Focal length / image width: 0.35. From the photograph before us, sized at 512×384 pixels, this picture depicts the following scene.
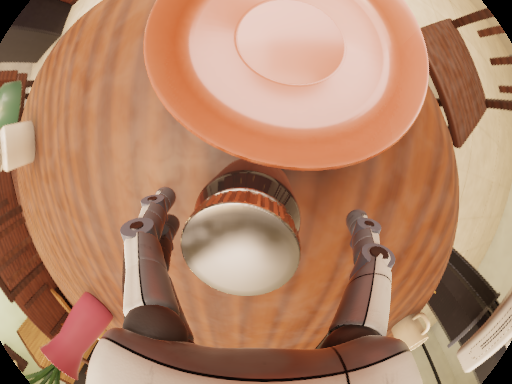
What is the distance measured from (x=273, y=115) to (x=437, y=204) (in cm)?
24.8

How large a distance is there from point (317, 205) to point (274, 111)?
9.5 centimetres

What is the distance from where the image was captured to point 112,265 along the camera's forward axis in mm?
228

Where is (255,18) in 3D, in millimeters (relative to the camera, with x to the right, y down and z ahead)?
(0, -151, 103)

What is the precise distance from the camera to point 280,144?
0.384 feet

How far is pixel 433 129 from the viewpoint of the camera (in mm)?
124

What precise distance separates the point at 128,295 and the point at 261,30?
186 mm

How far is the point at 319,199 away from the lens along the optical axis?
0.533 feet

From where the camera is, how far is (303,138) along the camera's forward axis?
4.83 inches

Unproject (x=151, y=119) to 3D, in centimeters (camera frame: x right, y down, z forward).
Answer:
(-10.3, -7.2, 14.5)

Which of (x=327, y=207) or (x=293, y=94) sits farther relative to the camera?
(x=327, y=207)

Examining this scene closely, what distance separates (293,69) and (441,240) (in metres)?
0.33

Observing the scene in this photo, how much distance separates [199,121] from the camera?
0.343 feet

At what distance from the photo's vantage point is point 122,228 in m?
0.07

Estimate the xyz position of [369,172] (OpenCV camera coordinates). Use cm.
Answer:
(11.1, -1.9, 15.0)

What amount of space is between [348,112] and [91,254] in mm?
452

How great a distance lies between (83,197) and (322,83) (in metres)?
0.34

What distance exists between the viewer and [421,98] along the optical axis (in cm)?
7.8

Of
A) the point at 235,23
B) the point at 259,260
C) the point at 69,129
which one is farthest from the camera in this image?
the point at 69,129

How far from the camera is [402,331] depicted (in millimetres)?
221

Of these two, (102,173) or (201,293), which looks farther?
(201,293)

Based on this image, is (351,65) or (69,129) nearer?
(351,65)

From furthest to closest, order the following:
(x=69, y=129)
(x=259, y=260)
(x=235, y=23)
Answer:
(x=69, y=129) > (x=235, y=23) > (x=259, y=260)
